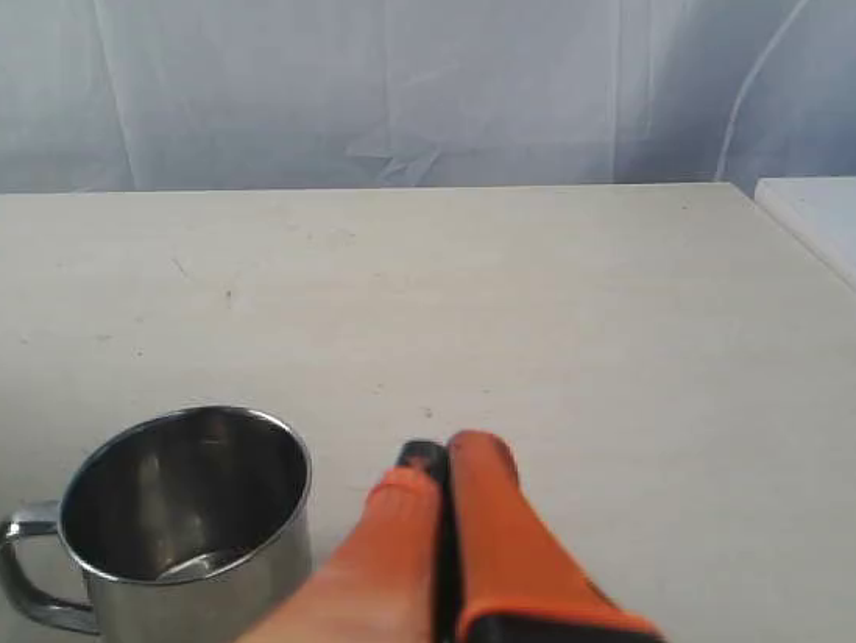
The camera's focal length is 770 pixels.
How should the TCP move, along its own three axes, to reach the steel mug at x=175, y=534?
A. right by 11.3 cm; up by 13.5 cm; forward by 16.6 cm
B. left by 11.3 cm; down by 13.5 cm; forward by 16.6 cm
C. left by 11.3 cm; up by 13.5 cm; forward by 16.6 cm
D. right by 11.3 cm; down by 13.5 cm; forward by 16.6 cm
B.

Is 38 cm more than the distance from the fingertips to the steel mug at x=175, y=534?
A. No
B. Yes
B.

